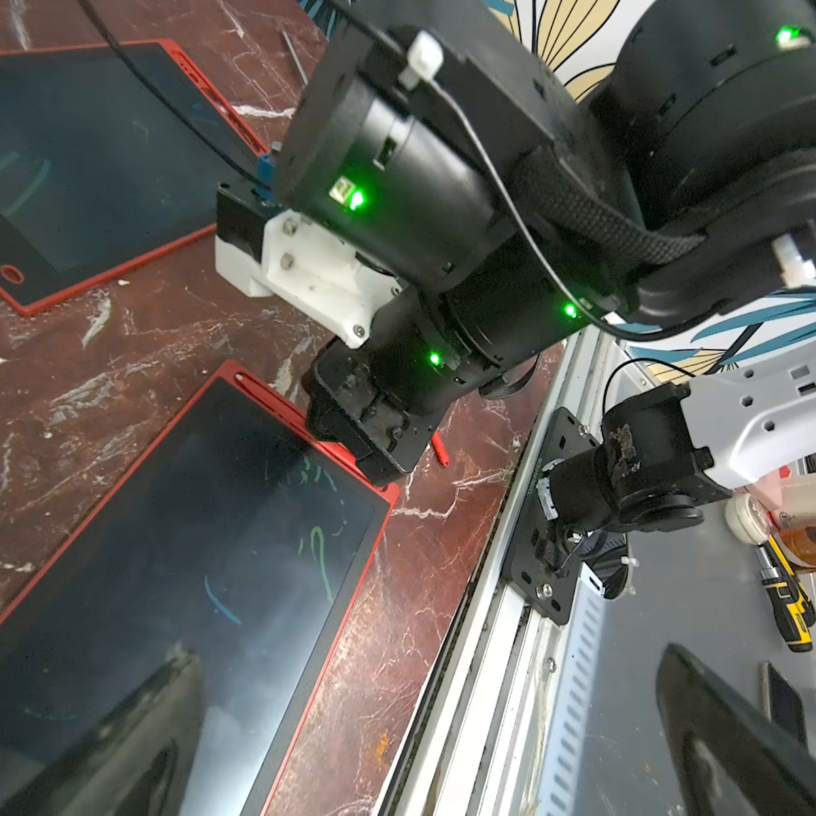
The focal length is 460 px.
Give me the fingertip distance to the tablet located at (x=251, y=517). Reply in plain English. Distance is 20.0 centimeters.
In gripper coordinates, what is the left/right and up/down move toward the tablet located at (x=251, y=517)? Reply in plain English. Go 10.3 centimeters to the left and 8.6 centimeters down.
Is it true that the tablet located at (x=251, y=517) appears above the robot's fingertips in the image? Yes.
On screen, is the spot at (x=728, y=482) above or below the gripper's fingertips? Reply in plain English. The spot at (x=728, y=482) appears above the gripper's fingertips in the photo.
